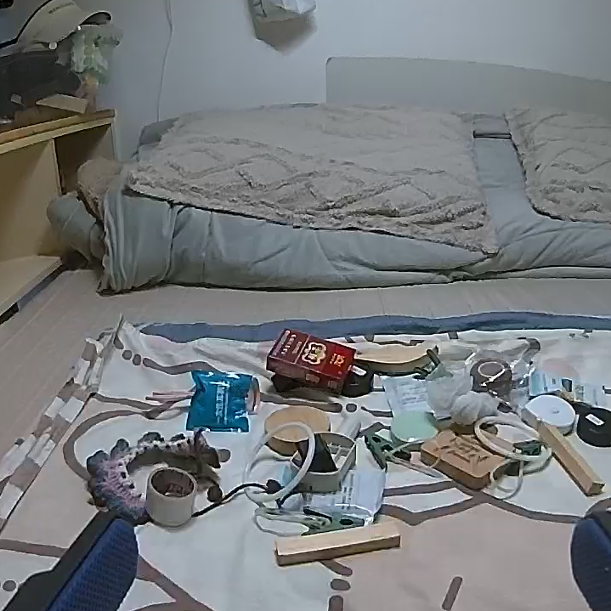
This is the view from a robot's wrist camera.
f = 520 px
Question: In the picture, would the crocheted toy near (110, 482) be moved right or left to get to the red box near (309, 359)?
Answer: right

Question: If the tape roll near (172, 489) were picked up and set down at the red box near (309, 359), which way would it have moved across the image: left or right?
Answer: right

Question: To move the red box near (309, 359) onto the spot where the blue packet near (219, 404) is, which way and how far in camera left/right, up/down and forward/back? Use cm. Round it.
Answer: 9 centimetres left, 5 centimetres down, 5 centimetres back

Question: Would you say the blue packet near (219, 404) is narrower than 3.5 centimetres?
Answer: no

Question: in the photo, does the red box near (309, 359) have to go down or up to get to the crocheted toy near (110, 482)?
Answer: down

Question: The red box near (309, 359) stays where it is. Does the tape roll near (172, 489) need to move up or down in the image to get there?
Answer: up

